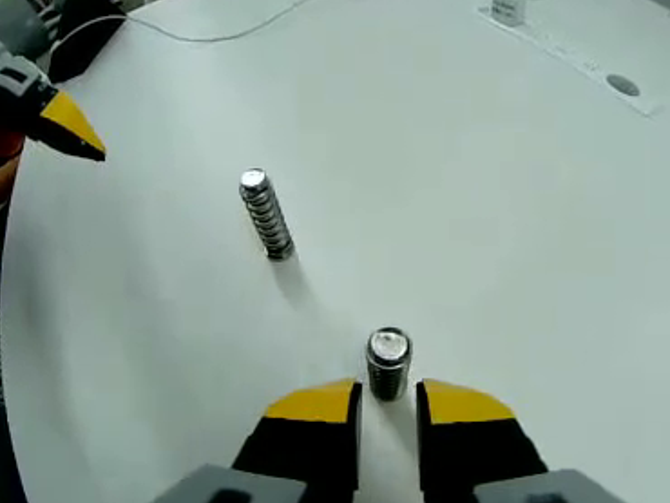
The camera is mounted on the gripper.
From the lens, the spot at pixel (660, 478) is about 4.4 inches away.
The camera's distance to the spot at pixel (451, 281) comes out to 7.6 inches.
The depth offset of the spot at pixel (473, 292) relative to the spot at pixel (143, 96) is -5.9 inches.
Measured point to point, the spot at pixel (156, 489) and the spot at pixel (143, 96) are 13.7 inches apart.
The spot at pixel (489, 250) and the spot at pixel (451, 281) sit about 1.2 inches from each other.
